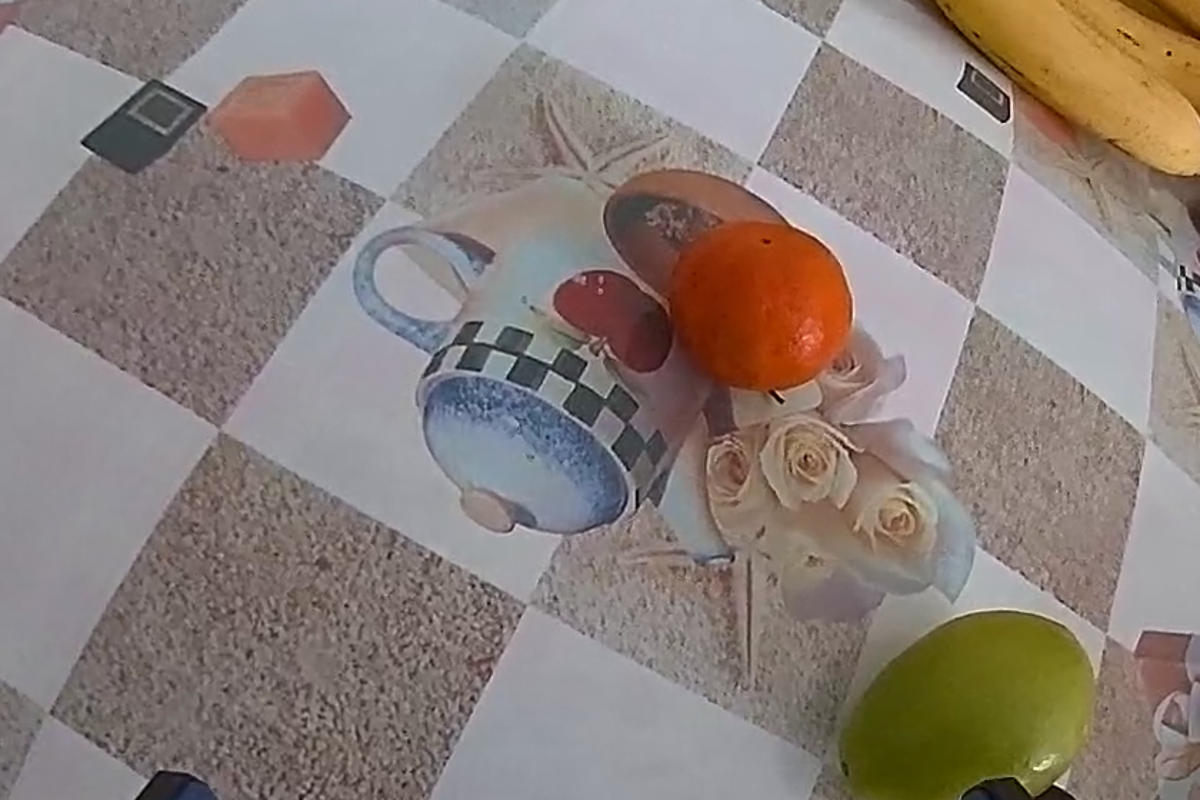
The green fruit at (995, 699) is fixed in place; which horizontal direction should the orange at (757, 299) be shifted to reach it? right
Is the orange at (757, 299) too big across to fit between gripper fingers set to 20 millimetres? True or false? true
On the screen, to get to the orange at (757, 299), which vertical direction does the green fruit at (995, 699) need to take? up
